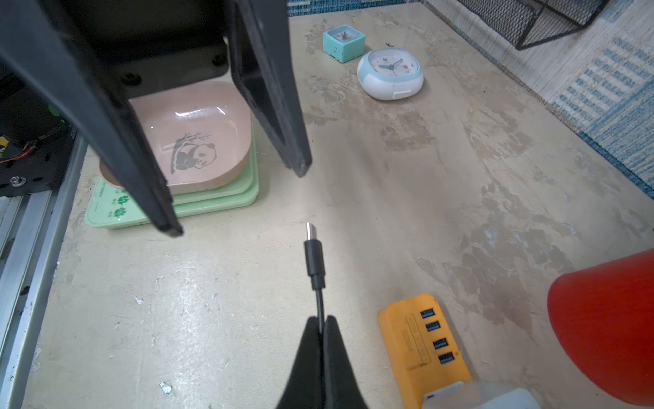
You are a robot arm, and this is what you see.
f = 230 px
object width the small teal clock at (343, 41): 3.2 inches.
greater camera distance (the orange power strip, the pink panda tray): The pink panda tray.
